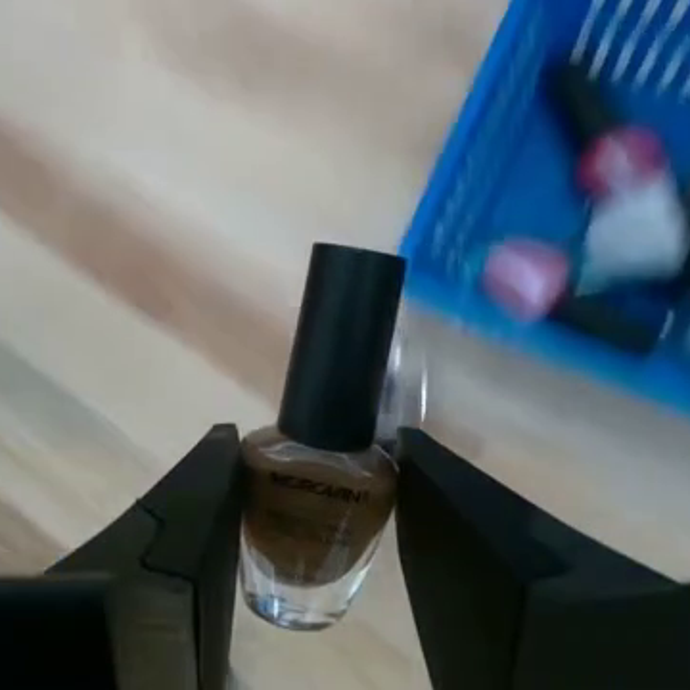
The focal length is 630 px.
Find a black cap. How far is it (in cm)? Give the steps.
Pixel: (340, 355)
Edges: (322, 449), (359, 250)
Apparent size = √((359 - 322)² + (449 - 250)²) = 202 px
Real size ≈ 3.0 cm
Depth = focal length · real size / apparent size = 630 · 3.0 / 202 = 9.4 cm
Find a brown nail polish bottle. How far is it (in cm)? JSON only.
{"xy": [313, 518], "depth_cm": 9.2}
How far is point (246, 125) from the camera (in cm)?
24.4
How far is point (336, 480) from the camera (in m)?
0.09
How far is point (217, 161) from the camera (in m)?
0.25
